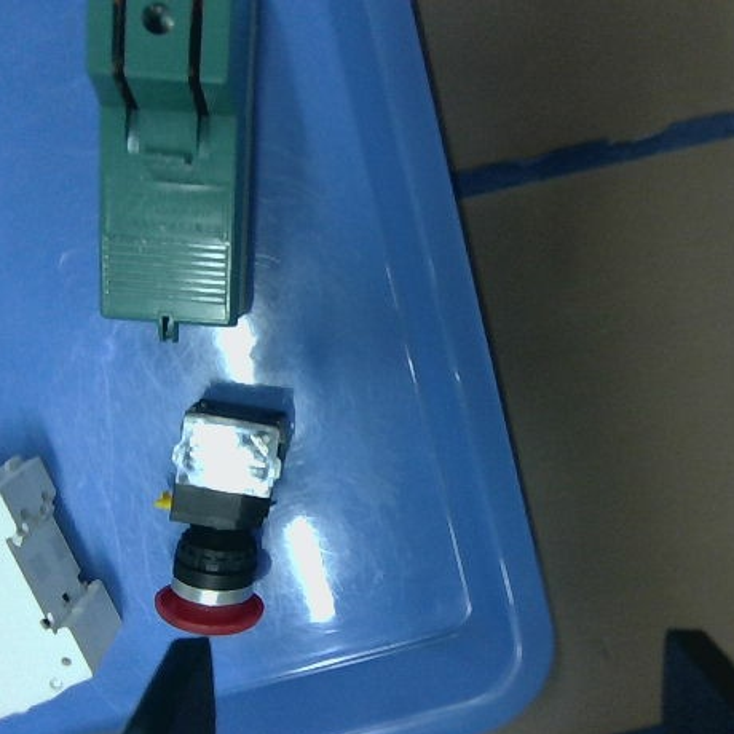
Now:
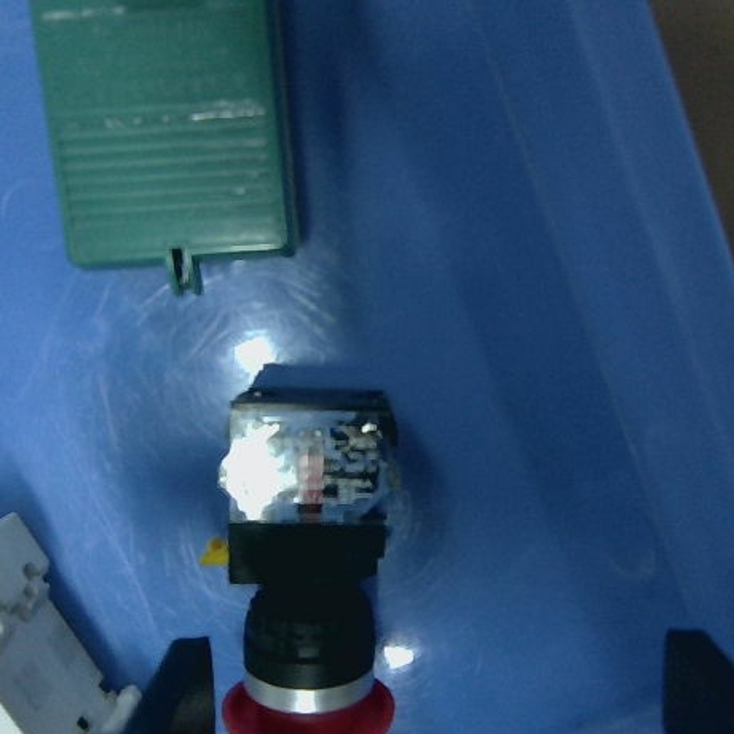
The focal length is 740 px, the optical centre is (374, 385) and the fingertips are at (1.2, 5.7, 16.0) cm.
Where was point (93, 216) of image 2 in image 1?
[118, 290]
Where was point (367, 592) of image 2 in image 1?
[255, 536]
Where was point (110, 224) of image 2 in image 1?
[128, 296]
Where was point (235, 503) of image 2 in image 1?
[180, 472]
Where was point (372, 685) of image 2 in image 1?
[251, 595]
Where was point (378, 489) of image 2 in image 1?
[268, 476]
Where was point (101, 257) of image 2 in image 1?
[119, 314]
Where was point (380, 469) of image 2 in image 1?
[270, 465]
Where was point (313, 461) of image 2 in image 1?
[232, 455]
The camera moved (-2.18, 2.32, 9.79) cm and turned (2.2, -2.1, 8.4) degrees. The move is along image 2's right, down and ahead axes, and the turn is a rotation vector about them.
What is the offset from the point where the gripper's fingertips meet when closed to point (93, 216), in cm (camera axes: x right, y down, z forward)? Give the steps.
Match in image 1: (118, 290)
Lens distortion: small
Without the rotation = (118, 290) rotated by (-2.2, 2.1, -8.4) degrees = (140, 355)
Parallax in y = 355 - 216 = 139 px
Pixels from centre = 355 - 385 = -30 px
Depth = (focal length · move down - pixels from centre · move ahead) / parallax = (740 · 2.32 - (-30) · 9.79) / 139 = (1716.8 - (-293.7)) / 139 = 2010.5 / 139 = 14.5 cm
Right of the camera = (x - centre x) · depth / focal length = (93 - 374) · 14.5 / 740 = -5.5 cm
Down from the camera = (y - centre y) · depth / focal length = (216 - 385) · 14.5 / 740 = -3.3 cm
Offset = (right, down, depth) - fingertips = (-5.5, -3.3, 14.5) - (1.2, 5.7, 16.0) = (-6.7, -9.0, -1.5) cm
Between the fingers? no
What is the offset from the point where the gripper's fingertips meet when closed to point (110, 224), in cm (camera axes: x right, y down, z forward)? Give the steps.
Match in image 1: (128, 296)
Lens distortion: small
Without the rotation = (128, 296) rotated by (-2.2, 2.1, -8.4) degrees = (150, 360)
Parallax in y = 360 - 224 = 136 px
Pixels from centre = 360 - 385 = -25 px
Depth = (focal length · move down - pixels from centre · move ahead) / parallax = (740 · 2.32 - (-25) · 9.79) / 136 = (1716.8 - (-244.75)) / 136 = 1961.55 / 136 = 14.4 cm
Right of the camera = (x - centre x) · depth / focal length = (110 - 374) · 14.4 / 740 = -5.1 cm
Down from the camera = (y - centre y) · depth / focal length = (224 - 385) · 14.4 / 740 = -3.1 cm
Offset = (right, down, depth) - fingertips = (-5.1, -3.1, 14.4) - (1.2, 5.7, 16.0) = (-6.3, -8.8, -1.6) cm
Between the fingers? no
